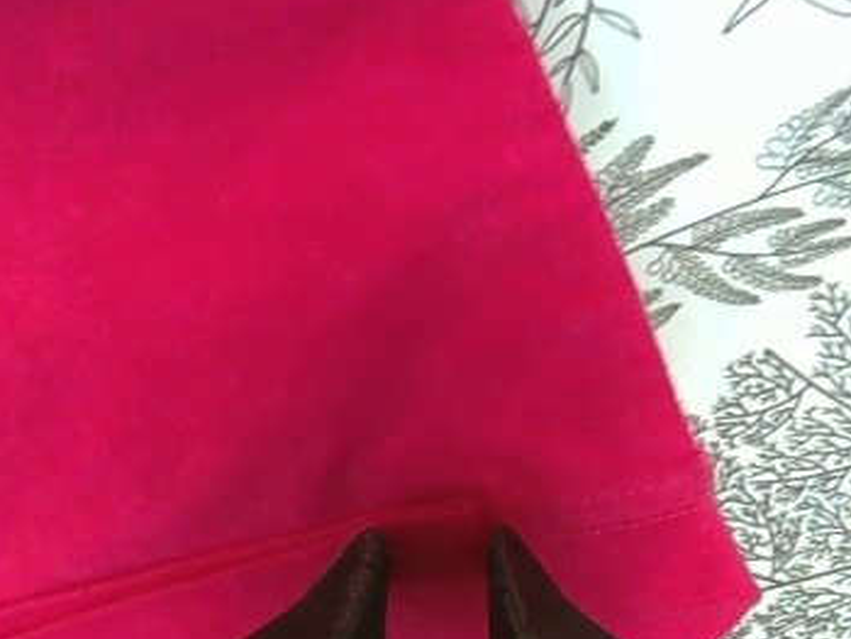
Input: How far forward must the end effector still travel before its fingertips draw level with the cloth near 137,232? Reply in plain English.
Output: 21 mm in the pointing direction.
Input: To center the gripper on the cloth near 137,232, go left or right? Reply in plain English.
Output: My answer: left.
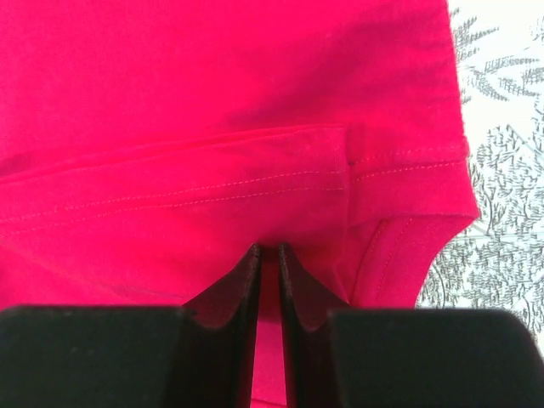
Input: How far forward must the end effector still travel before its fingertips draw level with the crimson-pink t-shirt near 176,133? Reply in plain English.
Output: 27 mm in the pointing direction.
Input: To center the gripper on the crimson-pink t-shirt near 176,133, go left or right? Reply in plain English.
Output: My answer: left.
